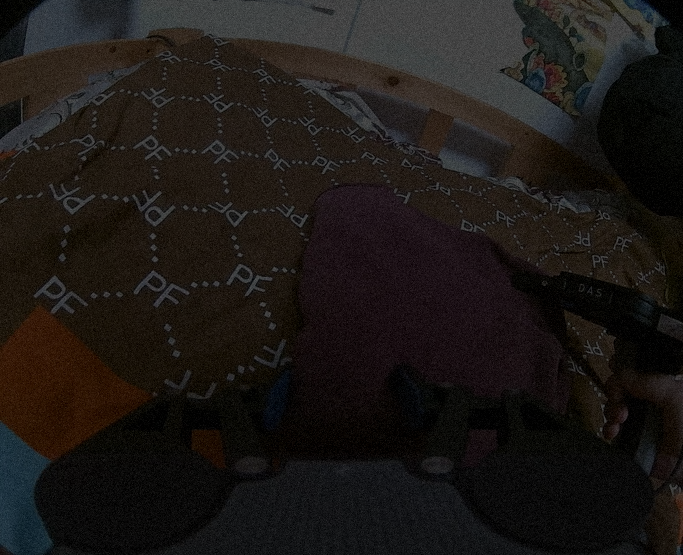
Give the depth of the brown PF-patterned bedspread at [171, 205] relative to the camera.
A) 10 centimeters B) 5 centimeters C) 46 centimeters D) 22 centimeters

D

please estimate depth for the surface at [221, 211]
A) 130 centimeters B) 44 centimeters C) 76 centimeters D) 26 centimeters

D

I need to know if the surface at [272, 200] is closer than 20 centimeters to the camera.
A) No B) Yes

A

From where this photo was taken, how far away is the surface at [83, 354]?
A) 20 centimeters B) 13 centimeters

B

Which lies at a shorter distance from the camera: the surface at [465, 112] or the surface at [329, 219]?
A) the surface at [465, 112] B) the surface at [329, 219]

B

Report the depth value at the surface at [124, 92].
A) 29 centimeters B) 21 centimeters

B

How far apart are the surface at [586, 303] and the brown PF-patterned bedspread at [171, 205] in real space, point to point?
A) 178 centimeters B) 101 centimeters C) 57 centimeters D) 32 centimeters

D

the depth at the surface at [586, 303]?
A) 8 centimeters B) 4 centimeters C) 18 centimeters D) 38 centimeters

C

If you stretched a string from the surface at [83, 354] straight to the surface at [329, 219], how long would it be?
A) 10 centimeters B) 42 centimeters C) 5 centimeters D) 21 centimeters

D

